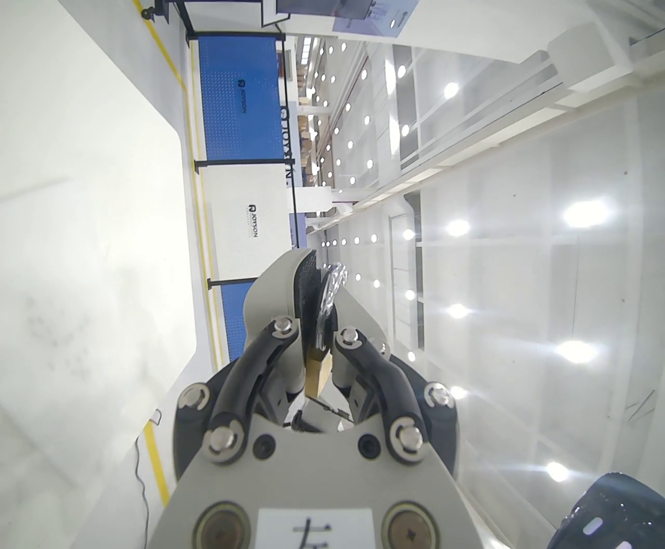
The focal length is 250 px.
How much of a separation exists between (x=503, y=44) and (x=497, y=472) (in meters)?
10.01

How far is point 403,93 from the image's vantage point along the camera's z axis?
773.5cm

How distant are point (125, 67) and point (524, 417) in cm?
952.9

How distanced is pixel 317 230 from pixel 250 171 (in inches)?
338.95

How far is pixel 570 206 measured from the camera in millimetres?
4846

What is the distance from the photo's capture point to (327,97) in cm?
1023.1

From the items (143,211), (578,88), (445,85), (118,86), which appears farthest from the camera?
(445,85)

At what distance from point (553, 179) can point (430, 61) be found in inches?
176.02

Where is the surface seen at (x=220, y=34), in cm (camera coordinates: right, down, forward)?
(-125.9, -291.7, 280.7)

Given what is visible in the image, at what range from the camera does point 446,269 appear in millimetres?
7959

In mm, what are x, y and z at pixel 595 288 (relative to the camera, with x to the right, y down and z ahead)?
(5590, 271, 4729)

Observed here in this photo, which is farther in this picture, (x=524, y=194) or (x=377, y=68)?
(x=377, y=68)

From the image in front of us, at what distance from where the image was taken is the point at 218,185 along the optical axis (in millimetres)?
3001

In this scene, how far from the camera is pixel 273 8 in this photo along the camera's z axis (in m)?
2.15

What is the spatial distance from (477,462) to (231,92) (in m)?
11.01

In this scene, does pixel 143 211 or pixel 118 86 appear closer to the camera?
pixel 118 86

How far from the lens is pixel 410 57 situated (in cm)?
720.4

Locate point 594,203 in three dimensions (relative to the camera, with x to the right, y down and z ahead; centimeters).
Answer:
(523.9, -139.4, 440.2)

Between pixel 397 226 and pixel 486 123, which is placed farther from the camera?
pixel 397 226

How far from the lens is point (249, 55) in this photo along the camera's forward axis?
9.460 ft

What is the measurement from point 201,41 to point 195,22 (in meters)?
0.19

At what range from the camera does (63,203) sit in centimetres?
26.1

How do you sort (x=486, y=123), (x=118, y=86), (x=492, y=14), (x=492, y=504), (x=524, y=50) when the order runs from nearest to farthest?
(x=118, y=86) → (x=492, y=14) → (x=524, y=50) → (x=486, y=123) → (x=492, y=504)
